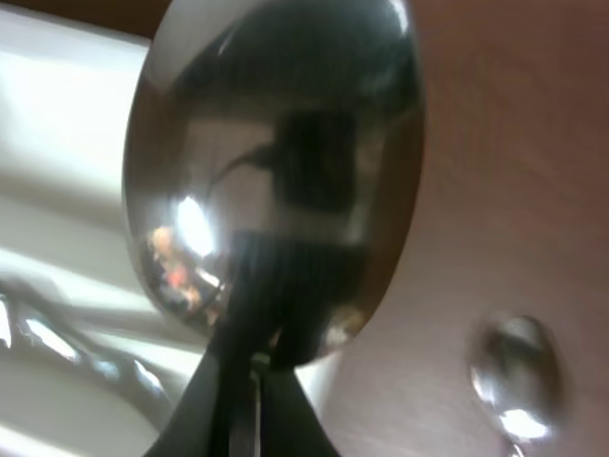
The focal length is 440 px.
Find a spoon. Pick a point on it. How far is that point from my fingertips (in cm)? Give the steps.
Where the fingertips would meet: pixel (241, 372), depth ≈ 9.5 cm
Spoon: pixel (514, 360), depth ≈ 23.8 cm
Forward = object depth - fingertip depth = 23.8 - 9.5 = 14.3 cm
Right of the fingertips ≈ 14.8 cm
Down from the fingertips ≈ 4.7 cm
Total distance = √(forward² + right² + down²) = √(14.3² + 14.8² + 4.7²) = 21.1 cm
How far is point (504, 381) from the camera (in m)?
0.24
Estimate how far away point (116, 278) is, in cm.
27.4
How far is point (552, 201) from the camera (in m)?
0.22
